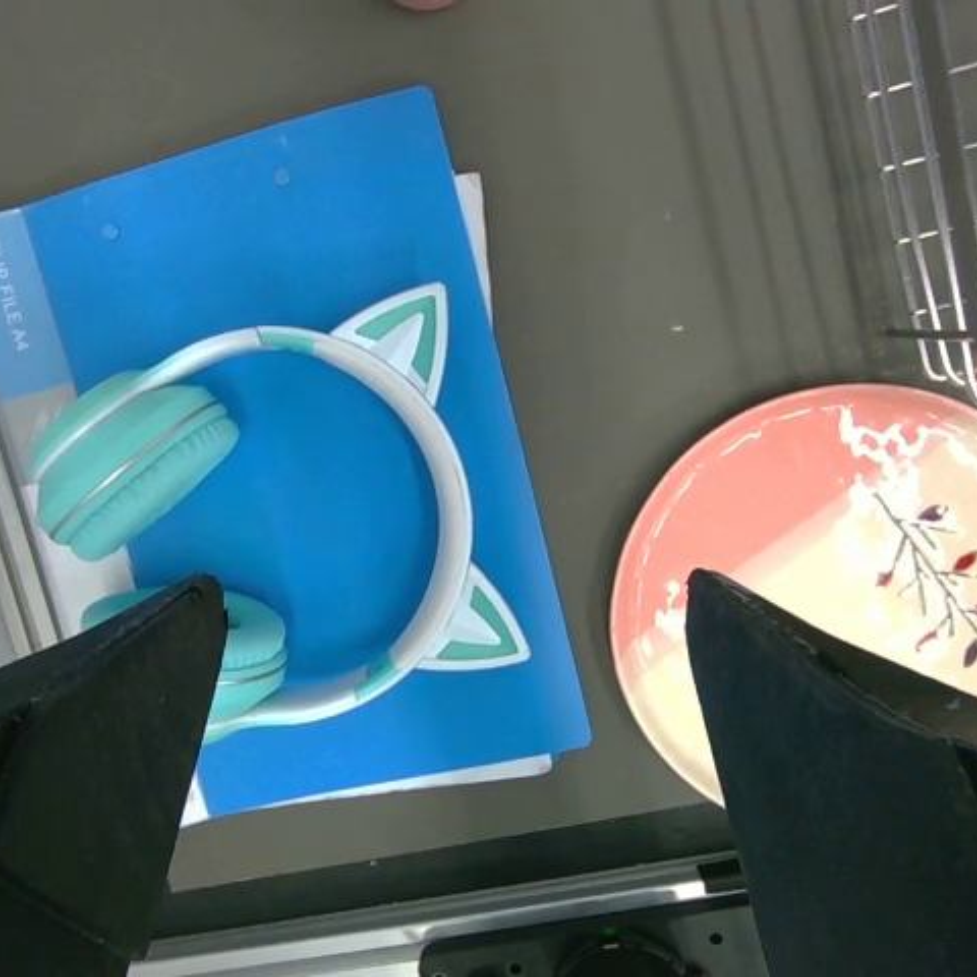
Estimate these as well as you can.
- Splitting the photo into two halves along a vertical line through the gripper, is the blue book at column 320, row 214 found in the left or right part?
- Left
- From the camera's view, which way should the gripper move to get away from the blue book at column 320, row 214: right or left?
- Right
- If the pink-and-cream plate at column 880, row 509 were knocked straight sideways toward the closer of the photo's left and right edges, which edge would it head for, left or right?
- Right
